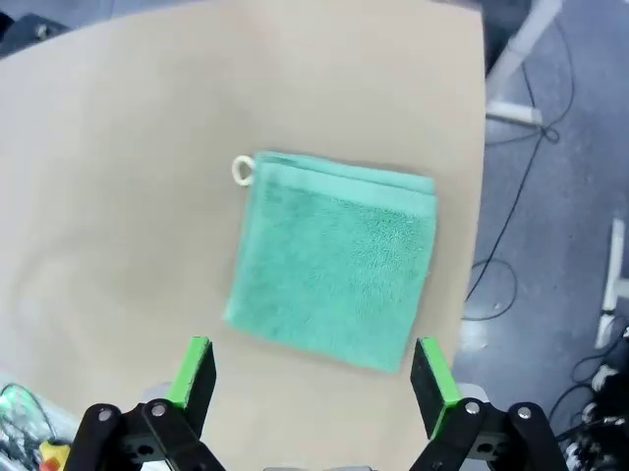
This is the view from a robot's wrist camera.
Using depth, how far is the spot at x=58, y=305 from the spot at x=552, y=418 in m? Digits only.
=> 1.633
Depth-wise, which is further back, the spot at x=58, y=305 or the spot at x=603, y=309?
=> spot at x=603, y=309
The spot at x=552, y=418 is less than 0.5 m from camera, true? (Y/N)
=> N
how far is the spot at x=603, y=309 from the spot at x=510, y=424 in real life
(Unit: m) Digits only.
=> 1.459
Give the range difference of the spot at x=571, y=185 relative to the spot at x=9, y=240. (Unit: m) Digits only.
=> 0.666
